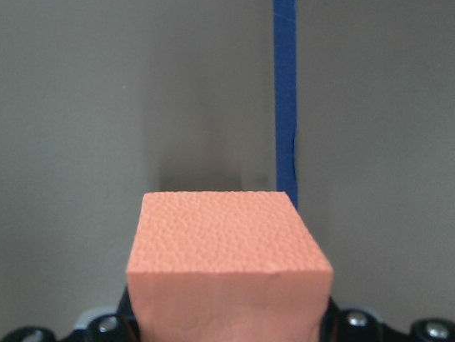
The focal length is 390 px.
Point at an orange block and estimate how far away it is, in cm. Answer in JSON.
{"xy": [227, 266], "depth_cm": 11.5}
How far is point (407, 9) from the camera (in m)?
0.170
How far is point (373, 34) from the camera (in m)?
0.171
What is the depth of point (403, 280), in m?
0.189
